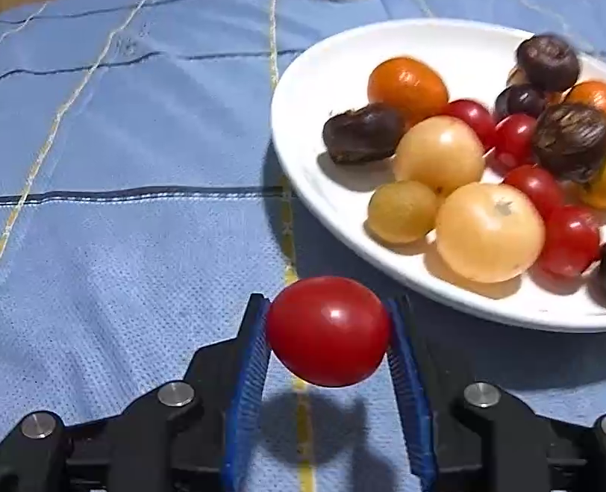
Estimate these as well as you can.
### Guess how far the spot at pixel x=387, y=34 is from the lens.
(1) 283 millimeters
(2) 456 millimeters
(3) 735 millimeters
(1)

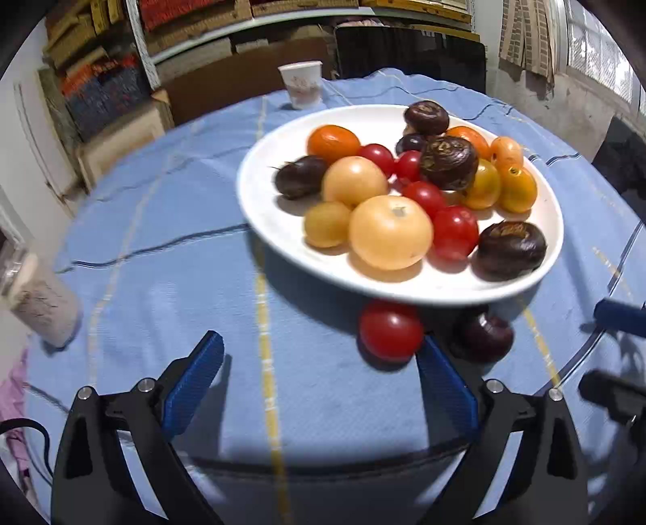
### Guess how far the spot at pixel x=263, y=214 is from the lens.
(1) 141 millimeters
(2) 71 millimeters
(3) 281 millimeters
(1)

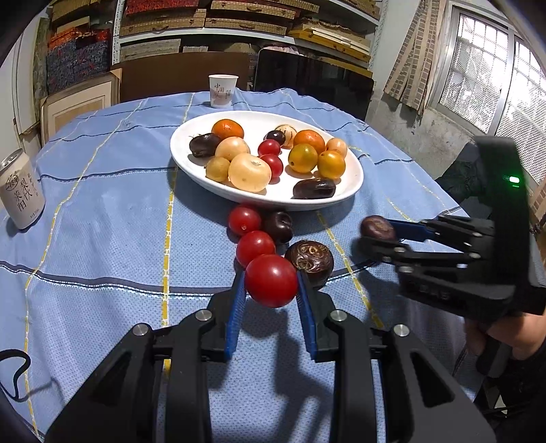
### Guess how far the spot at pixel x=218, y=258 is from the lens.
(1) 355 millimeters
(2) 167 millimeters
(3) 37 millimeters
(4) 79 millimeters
(2)

